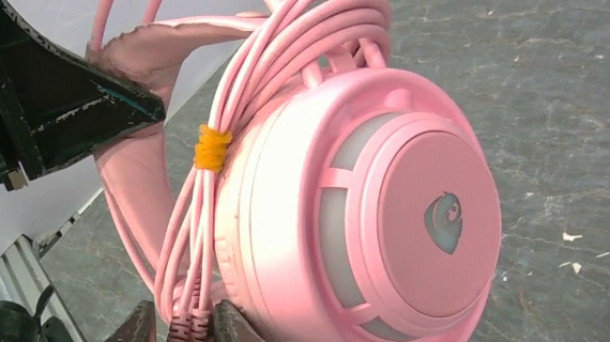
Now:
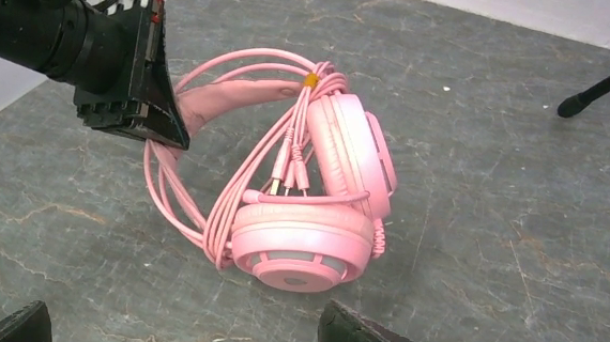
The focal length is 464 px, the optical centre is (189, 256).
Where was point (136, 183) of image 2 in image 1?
hidden
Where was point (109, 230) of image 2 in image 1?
hidden
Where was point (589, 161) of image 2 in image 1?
out of view
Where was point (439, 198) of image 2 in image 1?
out of view
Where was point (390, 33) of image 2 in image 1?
out of view
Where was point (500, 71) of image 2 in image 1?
out of view
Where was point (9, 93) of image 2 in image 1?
hidden
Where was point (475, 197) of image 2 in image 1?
out of view
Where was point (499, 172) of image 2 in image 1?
out of view
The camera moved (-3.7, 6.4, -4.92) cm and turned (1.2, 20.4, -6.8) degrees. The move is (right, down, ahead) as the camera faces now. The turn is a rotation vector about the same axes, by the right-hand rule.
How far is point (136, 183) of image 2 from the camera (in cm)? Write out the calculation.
Same point in image 1: hidden, so can't triangulate
Depth by eye ~ 53.3 cm
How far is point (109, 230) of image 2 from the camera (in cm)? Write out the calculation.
Same point in image 1: hidden, so can't triangulate
Depth by eye ~ 50.1 cm
